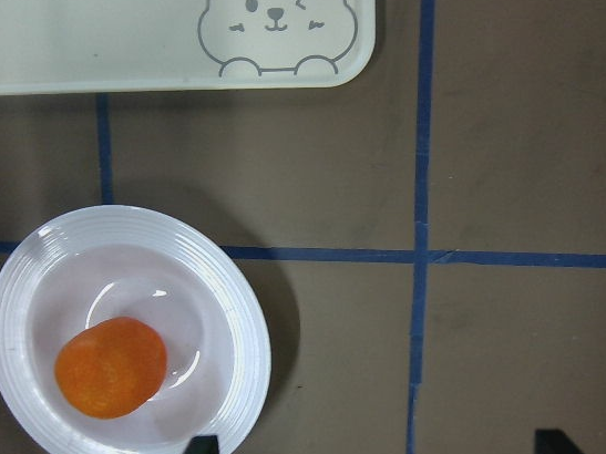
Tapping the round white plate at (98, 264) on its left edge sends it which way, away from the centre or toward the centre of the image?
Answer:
Toward the centre
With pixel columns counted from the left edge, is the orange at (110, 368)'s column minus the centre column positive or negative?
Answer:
Negative
